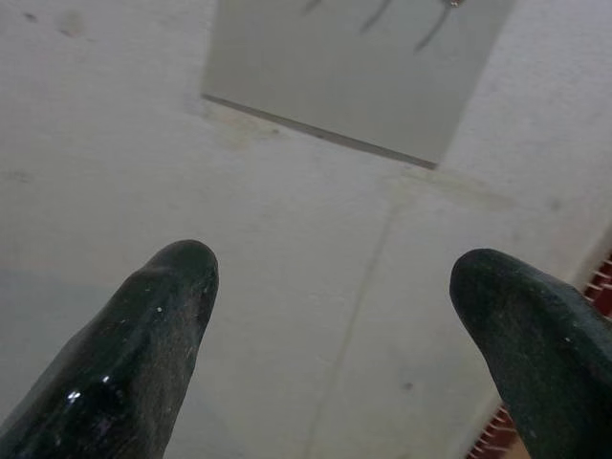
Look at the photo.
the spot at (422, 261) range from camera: 20.8 in
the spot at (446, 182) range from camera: 18.7 in
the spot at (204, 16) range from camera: 15.5 in
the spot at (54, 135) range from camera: 17.6 in
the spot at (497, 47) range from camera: 16.1 in
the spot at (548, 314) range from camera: 2.8 in
